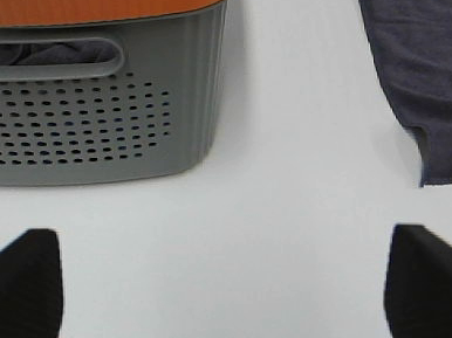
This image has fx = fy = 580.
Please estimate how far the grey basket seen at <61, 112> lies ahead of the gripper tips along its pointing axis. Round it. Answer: about 23 centimeters
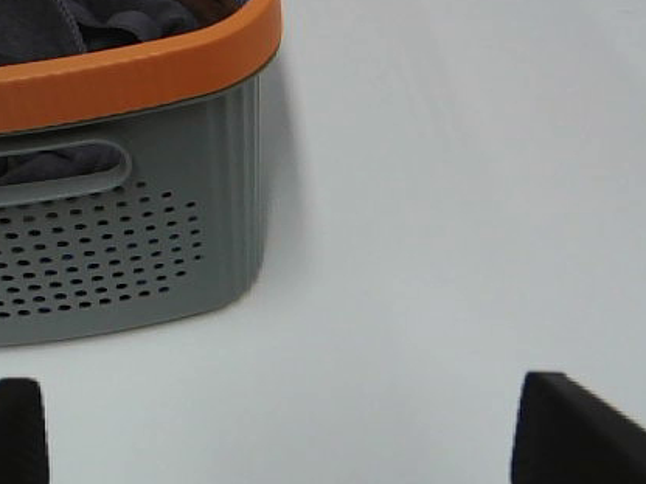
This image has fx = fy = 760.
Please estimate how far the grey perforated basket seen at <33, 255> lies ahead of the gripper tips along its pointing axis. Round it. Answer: about 23 centimeters
